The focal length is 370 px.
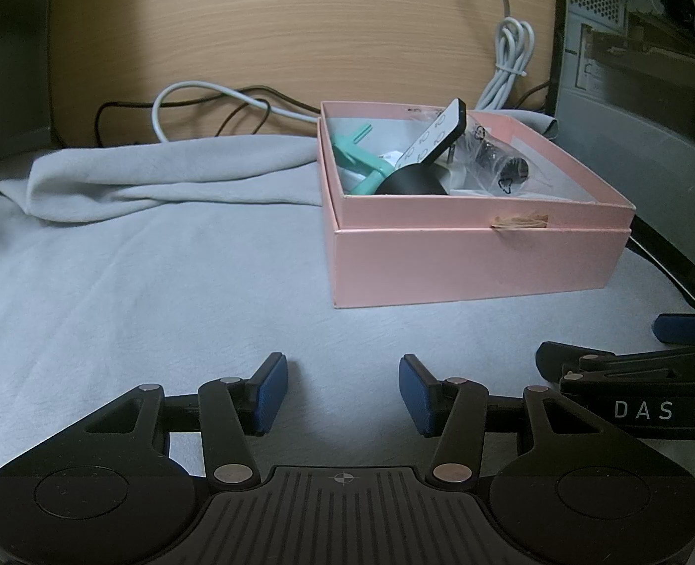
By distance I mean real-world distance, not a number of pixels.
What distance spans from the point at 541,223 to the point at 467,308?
0.214 ft

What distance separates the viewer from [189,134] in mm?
407

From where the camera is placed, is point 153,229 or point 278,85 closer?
point 153,229

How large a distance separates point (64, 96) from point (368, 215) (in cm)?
46.6

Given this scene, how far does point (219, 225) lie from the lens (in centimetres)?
27.3

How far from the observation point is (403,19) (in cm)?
35.3

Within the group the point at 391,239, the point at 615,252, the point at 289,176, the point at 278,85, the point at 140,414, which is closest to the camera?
the point at 140,414

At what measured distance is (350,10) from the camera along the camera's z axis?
34.2 centimetres

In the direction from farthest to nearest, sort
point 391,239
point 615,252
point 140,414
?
1. point 615,252
2. point 391,239
3. point 140,414

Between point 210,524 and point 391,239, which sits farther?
point 391,239

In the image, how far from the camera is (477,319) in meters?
0.20

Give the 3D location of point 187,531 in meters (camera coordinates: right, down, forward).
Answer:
(-0.025, 0.040, 0.045)

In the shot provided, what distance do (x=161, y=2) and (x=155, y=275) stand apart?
34.1cm

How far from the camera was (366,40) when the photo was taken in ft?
1.20

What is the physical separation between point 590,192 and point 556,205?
0.290 ft

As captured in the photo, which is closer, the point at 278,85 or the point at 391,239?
the point at 391,239

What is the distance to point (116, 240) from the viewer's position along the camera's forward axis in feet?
0.82

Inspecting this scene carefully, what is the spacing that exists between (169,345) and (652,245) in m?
0.36

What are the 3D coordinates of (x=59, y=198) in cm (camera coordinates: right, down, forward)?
(-27.4, -7.8, 26.9)

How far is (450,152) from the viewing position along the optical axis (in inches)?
10.28

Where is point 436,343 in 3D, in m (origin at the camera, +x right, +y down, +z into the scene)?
(0.046, 0.032, 0.187)

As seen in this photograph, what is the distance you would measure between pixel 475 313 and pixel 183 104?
1.292 feet

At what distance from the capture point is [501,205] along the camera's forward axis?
0.579 ft
